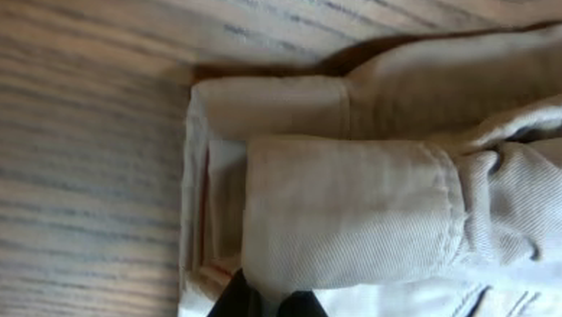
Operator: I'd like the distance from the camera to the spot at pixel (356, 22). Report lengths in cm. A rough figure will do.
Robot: 14 cm
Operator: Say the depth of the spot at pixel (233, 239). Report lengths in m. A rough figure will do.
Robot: 0.13 m
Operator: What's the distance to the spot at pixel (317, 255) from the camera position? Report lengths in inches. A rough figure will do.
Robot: 4 in
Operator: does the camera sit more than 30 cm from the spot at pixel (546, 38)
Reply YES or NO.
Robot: NO
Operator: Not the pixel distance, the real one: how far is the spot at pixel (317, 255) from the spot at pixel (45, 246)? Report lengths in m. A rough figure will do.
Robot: 0.10 m
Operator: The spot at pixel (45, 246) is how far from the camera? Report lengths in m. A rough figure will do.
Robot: 0.15 m
